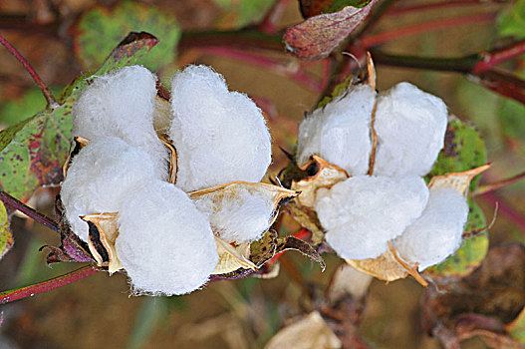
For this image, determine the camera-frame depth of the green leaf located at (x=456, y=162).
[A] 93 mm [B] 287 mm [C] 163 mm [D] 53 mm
B
